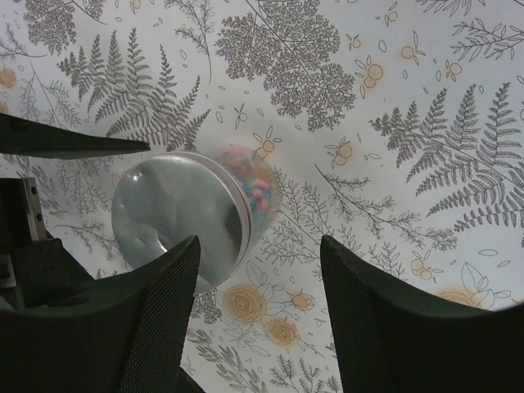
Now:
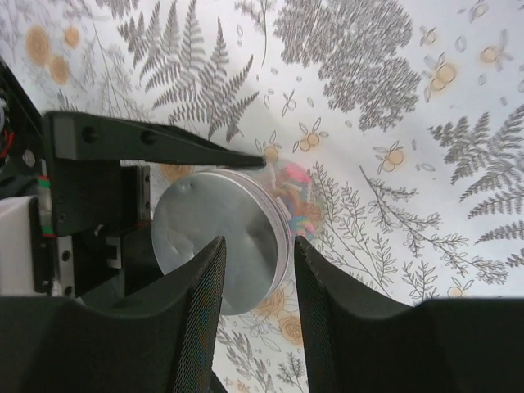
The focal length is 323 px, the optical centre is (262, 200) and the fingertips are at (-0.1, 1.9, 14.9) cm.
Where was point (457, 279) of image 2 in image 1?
[417, 252]
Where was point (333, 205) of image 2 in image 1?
[297, 204]
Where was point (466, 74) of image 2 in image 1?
[391, 70]
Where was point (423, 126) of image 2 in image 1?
[364, 120]
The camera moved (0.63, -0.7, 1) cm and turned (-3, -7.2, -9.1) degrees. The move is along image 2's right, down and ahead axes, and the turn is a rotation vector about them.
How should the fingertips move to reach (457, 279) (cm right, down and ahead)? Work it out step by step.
In image 1: (417, 252)
Lens distortion: small
With the camera's turn undone = (417, 252) rotated by (3, 7.2, 9.1) degrees = (459, 266)
Parallax in y = 266 - 279 = -13 px
Pixels from centre = 266 - 200 = 66 px
Depth = (focal length · move down - pixels from centre · move ahead) / parallax = (323 · (-0.7) - 66 · 1) / (-13) = (-226.1 - 66) / (-13) = -292.1 / (-13) = 22.5 cm
Right of the camera ≈ 13.8 cm
Down from the camera ≈ 5.6 cm
From the fingertips = (right, down, depth) - fingertips = (13.8, 5.6, 22.5) - (-0.1, 1.9, 14.9) = (13.9, 3.7, 7.6) cm
Between the fingers? no
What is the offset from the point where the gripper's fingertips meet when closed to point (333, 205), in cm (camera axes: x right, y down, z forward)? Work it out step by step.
In image 1: (297, 204)
Lens distortion: small
With the camera's turn undone = (297, 204) rotated by (3, 7.2, 9.1) degrees = (339, 196)
Parallax in y = 196 - 205 = -9 px, too small to triangulate
Estimated depth ≈ 24.9 cm
Right of the camera = (x - centre x) · depth / focal length = (333 - 262) · 24.9 / 323 = 5.5 cm
Down from the camera = (y - centre y) · depth / focal length = (205 - 200) · 24.9 / 323 = 0.4 cm
From the fingertips = (right, down, depth) - fingertips = (5.5, 0.4, 24.9) - (-0.1, 1.9, 14.9) = (5.6, -1.5, 10.0) cm
Between the fingers? no
